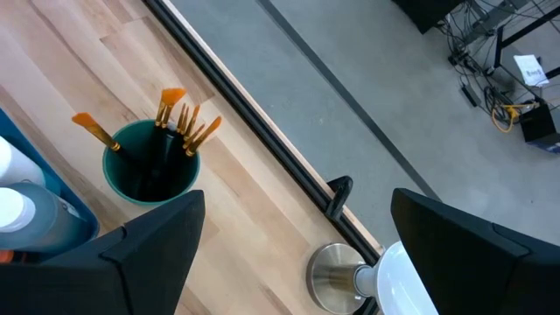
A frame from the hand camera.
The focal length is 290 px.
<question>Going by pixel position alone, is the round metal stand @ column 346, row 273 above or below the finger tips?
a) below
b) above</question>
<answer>a</answer>
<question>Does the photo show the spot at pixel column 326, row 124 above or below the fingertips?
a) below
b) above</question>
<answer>b</answer>
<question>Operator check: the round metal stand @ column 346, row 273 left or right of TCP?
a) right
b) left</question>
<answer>a</answer>
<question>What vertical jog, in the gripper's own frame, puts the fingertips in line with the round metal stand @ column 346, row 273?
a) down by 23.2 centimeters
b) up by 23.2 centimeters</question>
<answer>a</answer>
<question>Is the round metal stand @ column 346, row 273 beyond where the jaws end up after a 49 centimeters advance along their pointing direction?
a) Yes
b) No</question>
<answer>b</answer>
